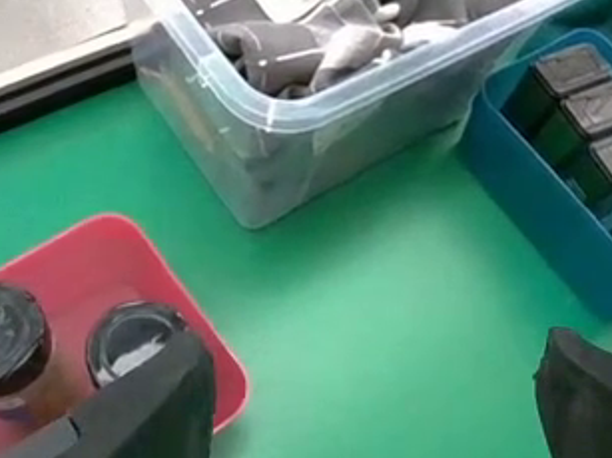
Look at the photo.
How far into the scene is the spot at (535, 70), counting from the camera, in metres? No need to be exact. Answer: In this image, the depth of the spot at (535, 70) is roughly 0.42m.
What distance separates the spot at (455, 10) from the camera, in metres? No need to be exact. Answer: The camera is separated from the spot at (455, 10) by 0.35m.
Quick one: depth of the spot at (64, 104), in metres? No need to be exact. Answer: The distance from the camera to the spot at (64, 104) is 0.44m.
